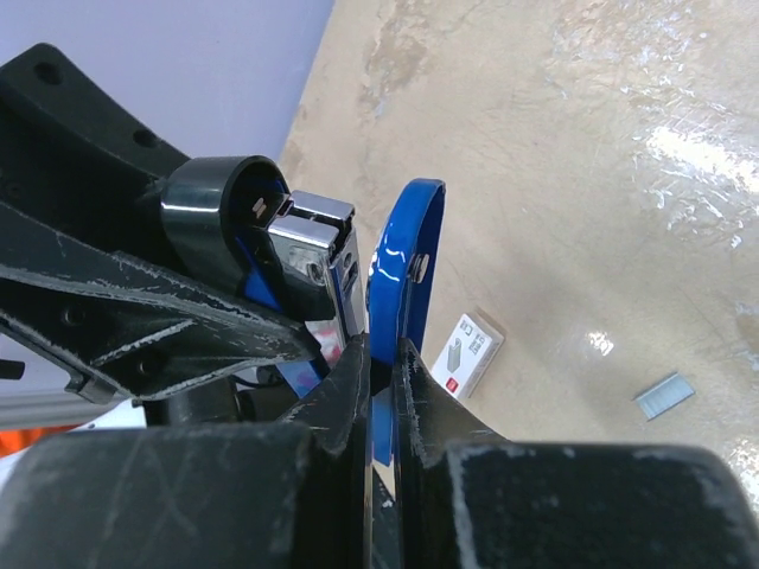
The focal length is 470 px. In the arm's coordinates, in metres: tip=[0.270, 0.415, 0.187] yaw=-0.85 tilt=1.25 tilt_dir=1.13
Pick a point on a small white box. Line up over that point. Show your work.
Small white box: at (472, 344)
Going straight down, the gripper lands at: (384, 347)
Offset right in the picture ≈ -0.088 m, after correcting for the viewing angle (in raw pixels, the point is right of the landing spot)
Offset up in the picture ≈ 0.012 m
Picture right, in the arm's axes = (cos(yaw), sin(yaw)) = (cos(-0.85), sin(-0.85)) = (0.660, -0.751)
Picture up, in the arm's axes = (-sin(yaw), cos(yaw)) = (0.751, 0.660)
Move = offset right × picture right + offset up × picture up = -0.088 × (0.660, -0.751) + 0.012 × (0.751, 0.660) = (-0.049, 0.074) m
Goal = tip + move = (0.270, 0.415) + (-0.049, 0.074) = (0.221, 0.489) m
Length of the move = √((-0.049)² + 0.074²) = 0.089 m
Lined up already (within 0.02 m)? 0.089 ≥ 0.02, so no
